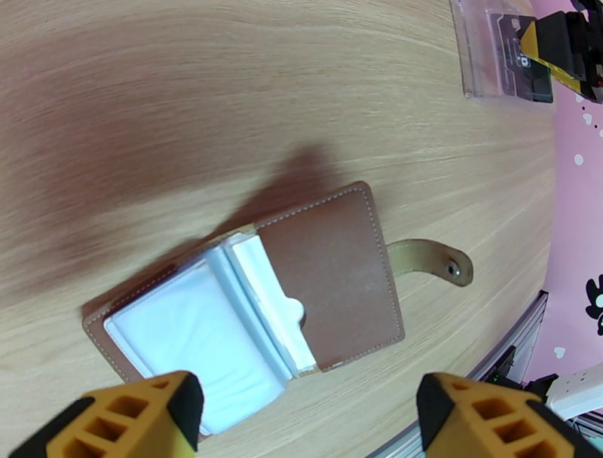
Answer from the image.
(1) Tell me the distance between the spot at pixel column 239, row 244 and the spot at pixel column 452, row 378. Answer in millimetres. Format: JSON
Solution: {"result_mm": 106}
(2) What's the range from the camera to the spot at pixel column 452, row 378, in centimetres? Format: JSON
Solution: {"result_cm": 8.1}
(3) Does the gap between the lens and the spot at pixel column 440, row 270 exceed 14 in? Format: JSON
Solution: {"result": false}
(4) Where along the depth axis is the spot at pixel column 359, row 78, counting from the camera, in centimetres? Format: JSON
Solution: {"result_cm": 17.1}
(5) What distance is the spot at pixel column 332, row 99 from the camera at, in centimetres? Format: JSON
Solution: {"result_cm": 16.4}
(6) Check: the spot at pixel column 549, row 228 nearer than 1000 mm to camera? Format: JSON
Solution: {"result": true}
